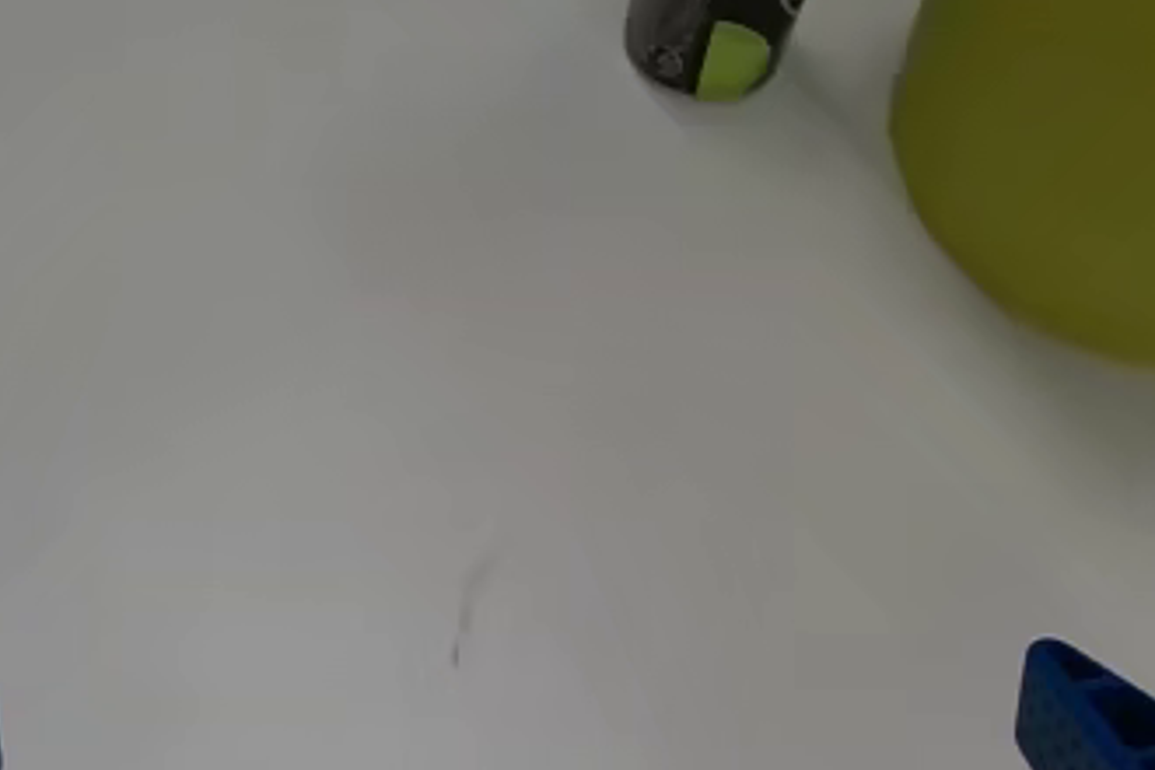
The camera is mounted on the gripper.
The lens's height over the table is 0.323 m.
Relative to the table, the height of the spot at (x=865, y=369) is 0.000 m.
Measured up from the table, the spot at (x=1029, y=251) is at 0.030 m.
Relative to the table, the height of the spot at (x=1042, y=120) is 0.074 m.
